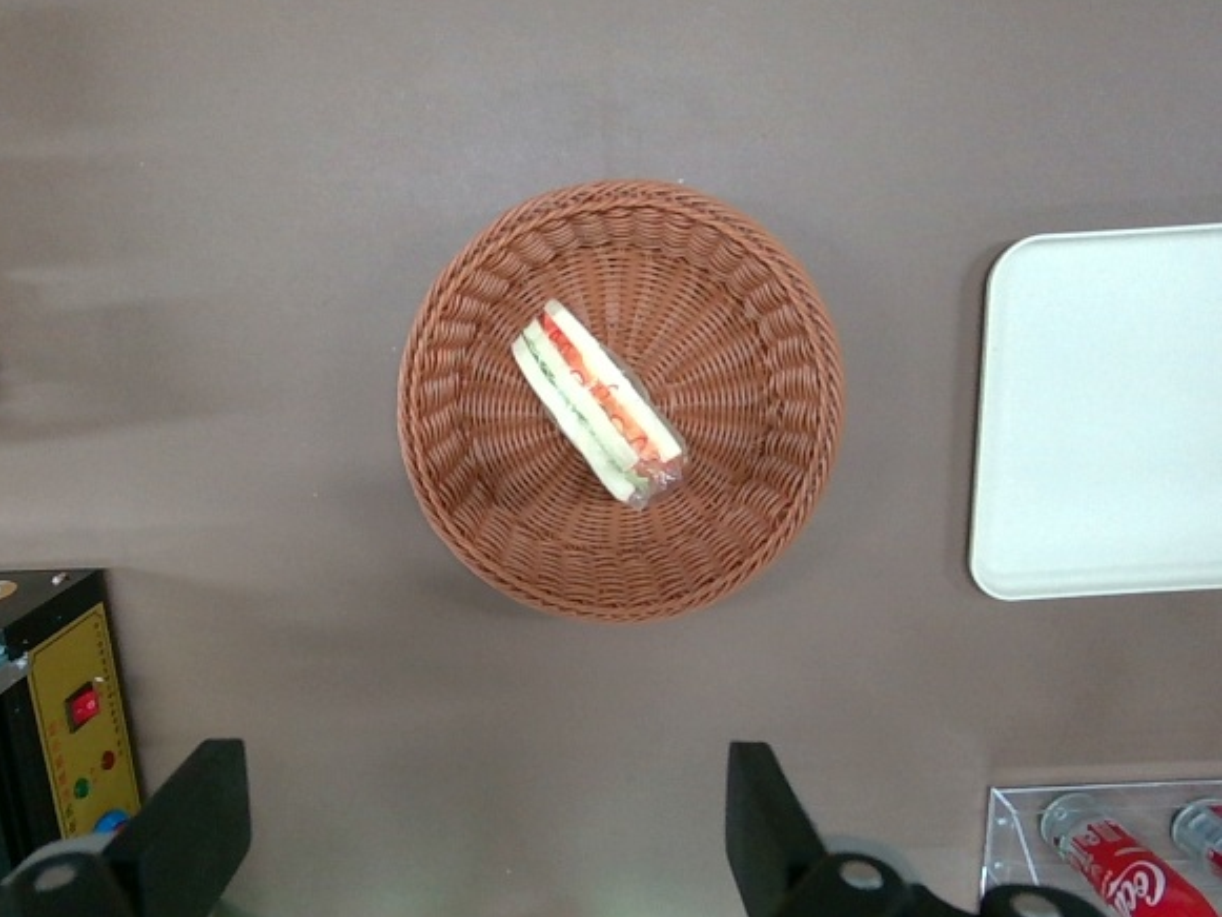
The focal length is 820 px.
Not the pixel distance, the real one: how far is the tray located at (1107, 419) from the basket located at (489, 514)? A rough figure will do. -> About 18 inches, straight-line.
Can you estimate how wide the basket located at (489, 514) actually is? A rough figure will do. -> Close to 11 inches.
For my lab report, what is the width of the sandwich located at (596, 404)? A rough figure will do. -> 2 inches or so.
